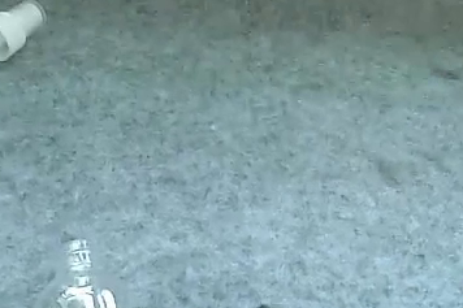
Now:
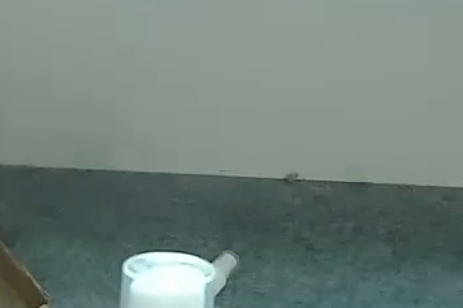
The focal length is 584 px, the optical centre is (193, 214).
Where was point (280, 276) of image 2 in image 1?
[102, 39]
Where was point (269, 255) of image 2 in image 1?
[89, 16]
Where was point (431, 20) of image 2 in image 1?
out of view
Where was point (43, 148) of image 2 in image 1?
out of view
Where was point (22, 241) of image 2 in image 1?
out of view
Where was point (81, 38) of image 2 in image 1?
out of view
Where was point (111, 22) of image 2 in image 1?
out of view
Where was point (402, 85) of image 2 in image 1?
out of view
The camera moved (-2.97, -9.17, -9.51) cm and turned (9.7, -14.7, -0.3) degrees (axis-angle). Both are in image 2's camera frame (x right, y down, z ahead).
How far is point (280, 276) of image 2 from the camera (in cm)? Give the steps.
Same point in image 1: (102, 39)
Lens distortion: small
Without the rotation = (102, 39) rotated by (-9.7, 14.7, 0.3) degrees = (254, 144)
Disparity in y = 144 - 276 = -132 px
Pixels from centre = 144 - 214 = -70 px
Depth = (focal length × move down - pixels from centre × move ahead) / disparity = (584 × (-9.17) - (-70) × (-9.51)) / (-132) = (-5355.28 - 665.7) / (-132) = -6020.98 / (-132) = 45.6 cm
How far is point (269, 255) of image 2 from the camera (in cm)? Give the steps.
Same point in image 1: (89, 16)
Lens distortion: small
Without the rotation = (89, 16) rotated by (-9.7, 14.7, 0.3) degrees = (242, 123)
Disparity in y = 123 - 255 = -132 px
Pixels from centre = 123 - 214 = -91 px
Depth = (focal length × move down - pixels from centre × move ahead) / disparity = (584 × (-9.17) - (-91) × (-9.51)) / (-132) = (-5355.28 - 865.41) / (-132) = -6220.69 / (-132) = 47.1 cm
